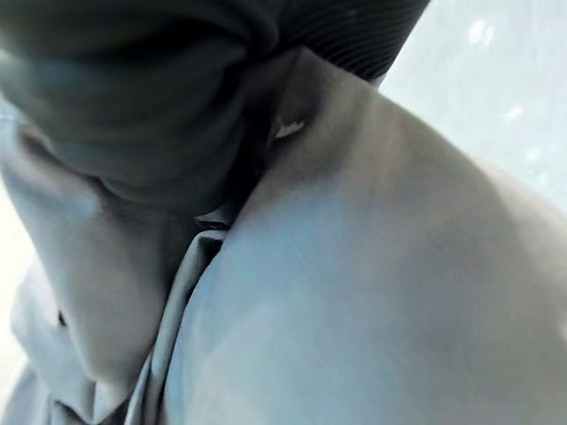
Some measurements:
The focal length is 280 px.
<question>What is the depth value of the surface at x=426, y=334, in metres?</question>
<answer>0.077 m</answer>
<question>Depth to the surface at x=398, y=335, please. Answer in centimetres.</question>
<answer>7.7 cm</answer>
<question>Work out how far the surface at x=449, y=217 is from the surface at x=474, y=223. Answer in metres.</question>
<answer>0.007 m</answer>
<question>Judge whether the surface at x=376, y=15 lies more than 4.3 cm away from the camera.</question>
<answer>Yes</answer>
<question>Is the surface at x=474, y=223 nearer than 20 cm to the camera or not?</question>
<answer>Yes</answer>
